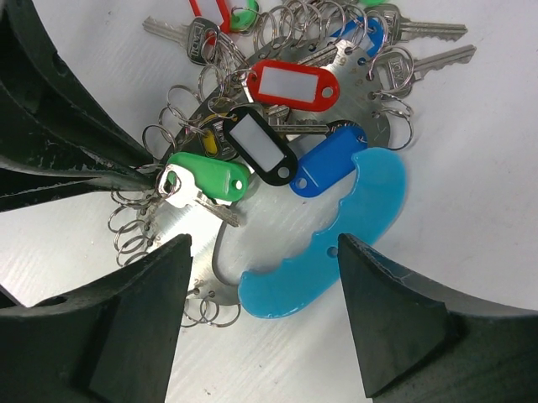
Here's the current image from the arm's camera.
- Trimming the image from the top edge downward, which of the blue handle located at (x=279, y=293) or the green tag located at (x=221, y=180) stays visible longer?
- The blue handle.
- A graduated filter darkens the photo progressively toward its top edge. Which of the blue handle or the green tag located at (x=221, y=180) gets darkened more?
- The green tag.
